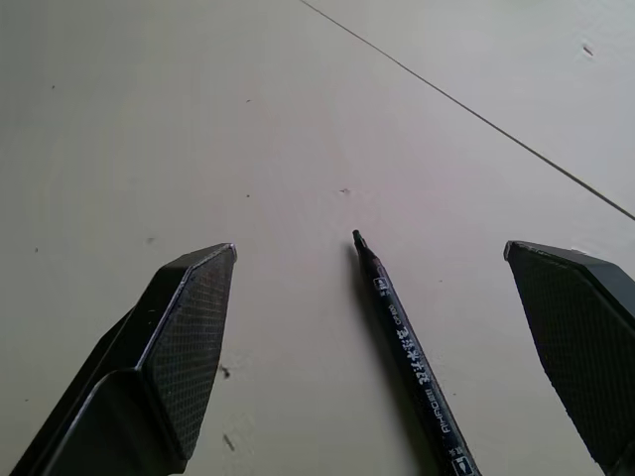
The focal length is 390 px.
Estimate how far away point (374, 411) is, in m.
0.129
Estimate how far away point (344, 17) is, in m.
0.308
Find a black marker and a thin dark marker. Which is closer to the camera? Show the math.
Black marker: pixel (442, 430), depth ≈ 12.1 cm
Thin dark marker: pixel (589, 188), depth ≈ 18.7 cm
Comparison: 12.1 < 18.7
Closer: black marker
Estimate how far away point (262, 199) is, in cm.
18.9
